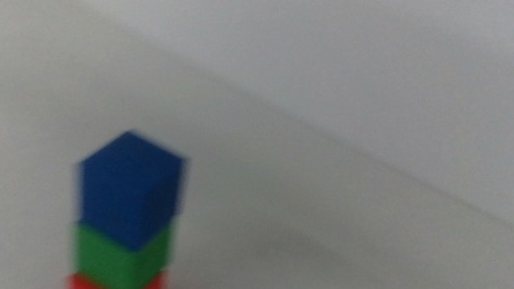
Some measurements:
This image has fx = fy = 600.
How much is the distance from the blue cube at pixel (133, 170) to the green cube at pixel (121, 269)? Approximately 68 mm.
